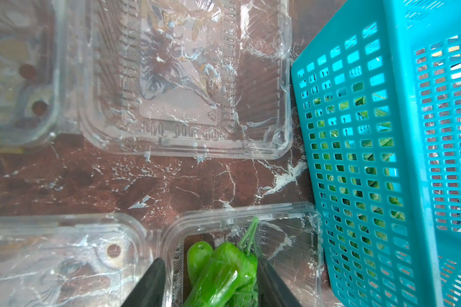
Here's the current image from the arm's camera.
Q: Compared with the left side of the image, does the right side show more or less of the teal basket at (381,74)?
A: More.
Q: Which border of the image, left or right, is nearer to the teal basket at (381,74)?
A: Right.
